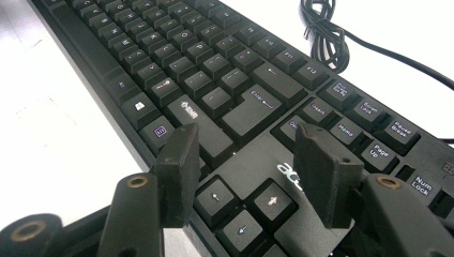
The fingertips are 3.1 cm off the table.
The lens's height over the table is 12.8 cm.
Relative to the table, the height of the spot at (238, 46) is 2.2 cm.
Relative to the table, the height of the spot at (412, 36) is 0.0 cm.
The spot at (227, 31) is 1.9 cm above the table.
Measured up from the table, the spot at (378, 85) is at 0.0 cm.
